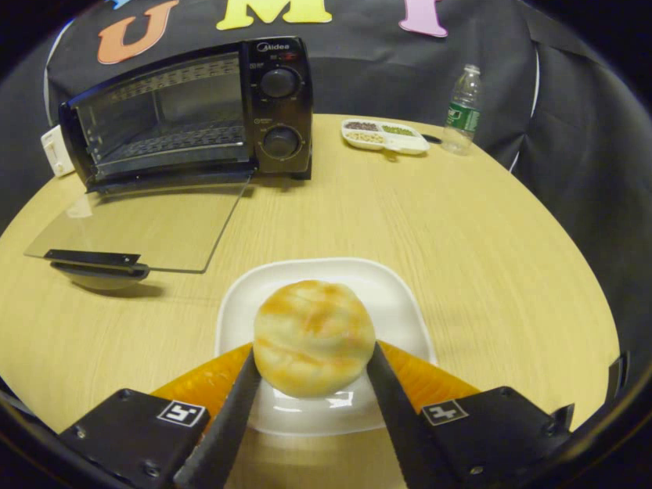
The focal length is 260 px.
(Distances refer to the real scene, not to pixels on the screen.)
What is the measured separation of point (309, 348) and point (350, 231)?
14.6 cm

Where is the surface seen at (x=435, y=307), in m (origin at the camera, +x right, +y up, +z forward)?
(0.085, -0.054, 0.176)

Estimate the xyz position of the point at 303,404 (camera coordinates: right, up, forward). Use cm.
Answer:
(-1.2, -10.4, 11.6)

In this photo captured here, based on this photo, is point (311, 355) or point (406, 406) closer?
point (406, 406)

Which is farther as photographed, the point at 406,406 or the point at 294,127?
the point at 294,127

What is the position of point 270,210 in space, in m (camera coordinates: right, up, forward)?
(-0.057, 0.041, 0.254)

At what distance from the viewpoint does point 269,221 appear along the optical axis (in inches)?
9.45

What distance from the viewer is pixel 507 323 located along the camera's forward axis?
16.1 cm

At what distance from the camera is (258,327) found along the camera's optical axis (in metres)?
0.123

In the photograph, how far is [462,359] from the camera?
0.465ft

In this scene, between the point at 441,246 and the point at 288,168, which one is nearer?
the point at 441,246

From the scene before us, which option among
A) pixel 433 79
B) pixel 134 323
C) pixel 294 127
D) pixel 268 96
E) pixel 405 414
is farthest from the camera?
pixel 433 79

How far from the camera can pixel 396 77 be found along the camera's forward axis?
0.587 metres

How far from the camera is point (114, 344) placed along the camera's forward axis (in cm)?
12.9

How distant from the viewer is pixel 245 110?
0.708 feet

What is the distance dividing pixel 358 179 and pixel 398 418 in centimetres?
28.8

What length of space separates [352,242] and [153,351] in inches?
7.68

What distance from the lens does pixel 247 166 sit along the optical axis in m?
0.267

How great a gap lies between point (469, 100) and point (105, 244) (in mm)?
605

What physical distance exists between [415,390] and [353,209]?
0.207 meters

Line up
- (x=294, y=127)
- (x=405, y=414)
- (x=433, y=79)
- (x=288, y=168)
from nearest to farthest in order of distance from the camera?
(x=405, y=414)
(x=294, y=127)
(x=288, y=168)
(x=433, y=79)

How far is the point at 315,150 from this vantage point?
0.369 m

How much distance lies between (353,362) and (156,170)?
324 millimetres
